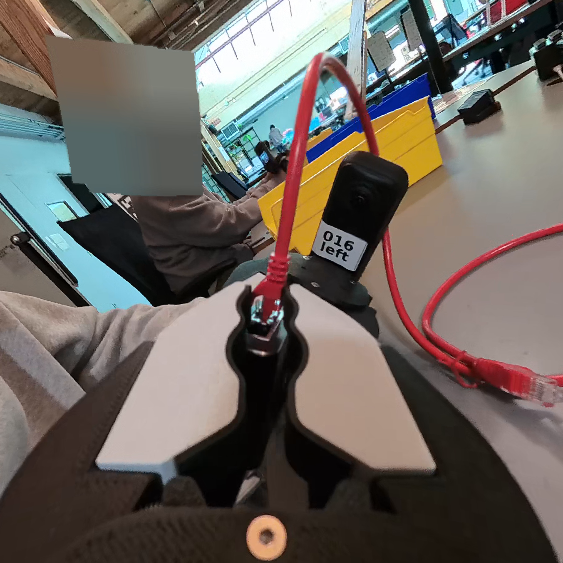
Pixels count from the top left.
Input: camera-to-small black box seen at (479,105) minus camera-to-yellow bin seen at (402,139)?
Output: Approx. 114 millimeters
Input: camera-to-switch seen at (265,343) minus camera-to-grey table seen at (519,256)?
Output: Approx. -143 millimeters
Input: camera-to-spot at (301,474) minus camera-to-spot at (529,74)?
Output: Approx. -665 millimeters
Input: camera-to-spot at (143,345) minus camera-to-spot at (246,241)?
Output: Approx. -1038 millimeters
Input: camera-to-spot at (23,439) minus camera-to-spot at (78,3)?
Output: Approx. -3339 millimeters
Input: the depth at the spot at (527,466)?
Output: Approx. 144 millimeters
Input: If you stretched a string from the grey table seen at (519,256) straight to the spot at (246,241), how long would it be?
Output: Approx. 920 millimeters
